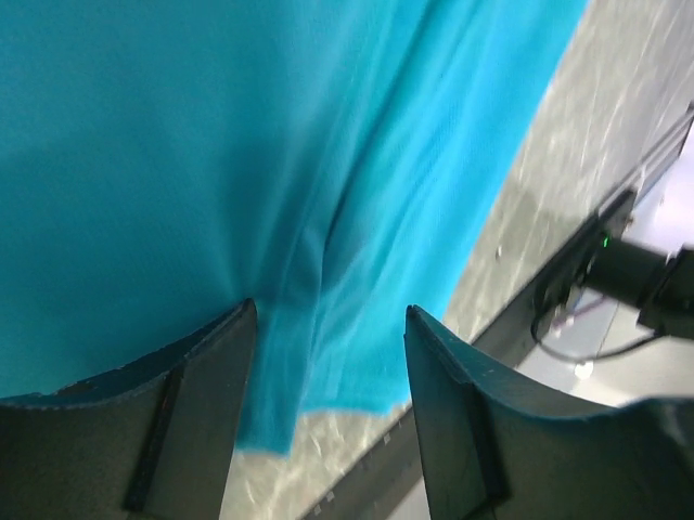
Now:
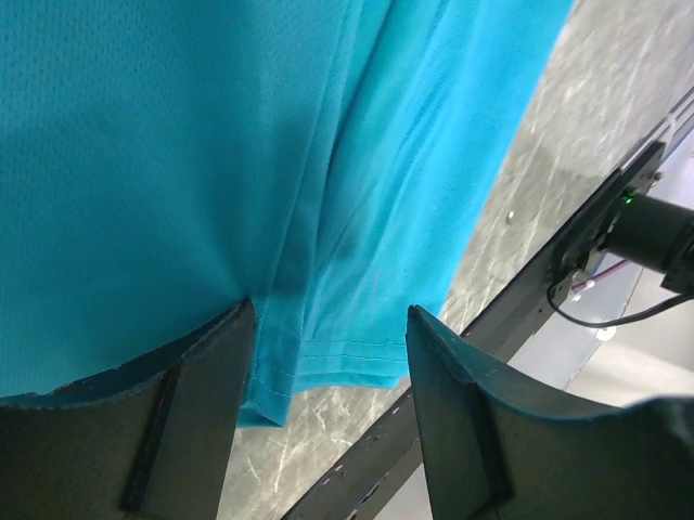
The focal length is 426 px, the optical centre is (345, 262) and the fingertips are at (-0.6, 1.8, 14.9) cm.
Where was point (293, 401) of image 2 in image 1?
[293, 425]
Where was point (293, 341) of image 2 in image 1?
[299, 360]
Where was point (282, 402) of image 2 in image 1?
[283, 422]
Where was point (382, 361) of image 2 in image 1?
[376, 388]
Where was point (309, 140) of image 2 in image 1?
[322, 170]
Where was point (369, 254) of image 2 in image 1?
[370, 284]
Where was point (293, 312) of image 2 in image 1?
[300, 331]
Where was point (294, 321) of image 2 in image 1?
[301, 340]
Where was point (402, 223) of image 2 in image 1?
[402, 256]
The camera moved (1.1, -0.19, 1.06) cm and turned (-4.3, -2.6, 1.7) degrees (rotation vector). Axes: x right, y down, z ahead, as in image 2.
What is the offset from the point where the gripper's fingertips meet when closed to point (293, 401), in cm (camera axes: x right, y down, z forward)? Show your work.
Same point in image 1: (293, 425)
Lens distortion: small
Corrected for the turn = (293, 425) rotated by (4.3, 2.6, -1.7) degrees = (318, 390)
Parallax in x = 318 - 293 = 25 px
Pixels from centre = 318 - 345 = -27 px
Depth = (focal length × move right - pixels from centre × move ahead) / parallax = (426 × 1.1 - (-27) × 1.06) / 25 = (468.6 - (-28.62)) / 25 = 497.22 / 25 = 19.9 cm
Right of the camera = (x - centre x) × depth / focal length = (293 - 345) × 19.9 / 426 = -2.4 cm
Down from the camera = (y - centre y) × depth / focal length = (401 - 262) × 19.9 / 426 = 6.5 cm
Offset = (right, down, depth) - fingertips = (-2.4, 6.5, 19.9) - (-0.6, 1.8, 14.9) = (-1.8, 4.7, 5.0) cm
Between the fingers? no
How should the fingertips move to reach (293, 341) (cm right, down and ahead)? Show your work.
Same point in image 1: (299, 360)
Lens distortion: small
Corrected for the turn = (299, 360) rotated by (4.3, 2.6, -1.7) degrees = (321, 328)
Parallax in x = 321 - 293 = 28 px
Pixels from centre = 321 - 345 = -24 px
Depth = (focal length × move right - pixels from centre × move ahead) / parallax = (426 × 1.1 - (-24) × 1.06) / 28 = (468.6 - (-25.44)) / 28 = 494.04 / 28 = 17.6 cm
Right of the camera = (x - centre x) × depth / focal length = (293 - 345) × 17.6 / 426 = -2.1 cm
Down from the camera = (y - centre y) × depth / focal length = (341 - 262) × 17.6 / 426 = 3.3 cm
Offset = (right, down, depth) - fingertips = (-2.1, 3.3, 17.6) - (-0.6, 1.8, 14.9) = (-1.5, 1.5, 2.7) cm
Between the fingers? no
